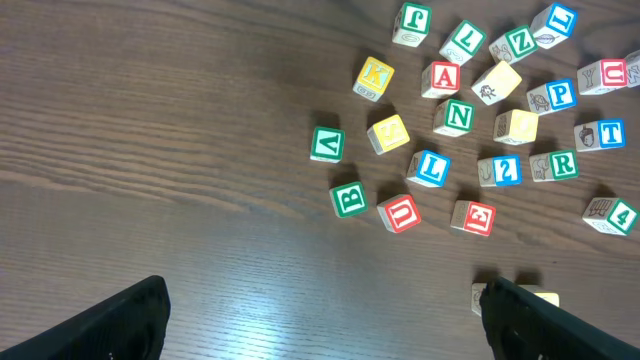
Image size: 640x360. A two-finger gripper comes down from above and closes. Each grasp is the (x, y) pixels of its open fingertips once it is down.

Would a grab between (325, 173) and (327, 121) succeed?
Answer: Yes

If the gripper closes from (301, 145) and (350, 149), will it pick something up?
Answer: Yes

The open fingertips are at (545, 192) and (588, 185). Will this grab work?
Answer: No

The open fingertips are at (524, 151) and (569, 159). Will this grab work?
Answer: Yes

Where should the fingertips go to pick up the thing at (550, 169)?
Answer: [[542, 141], [551, 191]]

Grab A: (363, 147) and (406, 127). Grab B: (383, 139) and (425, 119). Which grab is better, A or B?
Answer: A

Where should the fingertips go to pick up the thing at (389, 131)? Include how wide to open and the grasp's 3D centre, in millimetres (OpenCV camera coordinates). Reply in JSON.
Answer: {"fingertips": [[380, 113], [388, 162]], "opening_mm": 54, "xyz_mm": [66, -46, 350]}

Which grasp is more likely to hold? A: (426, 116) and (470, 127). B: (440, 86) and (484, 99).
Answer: A

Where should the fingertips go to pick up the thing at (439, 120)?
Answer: [[422, 115], [470, 139]]

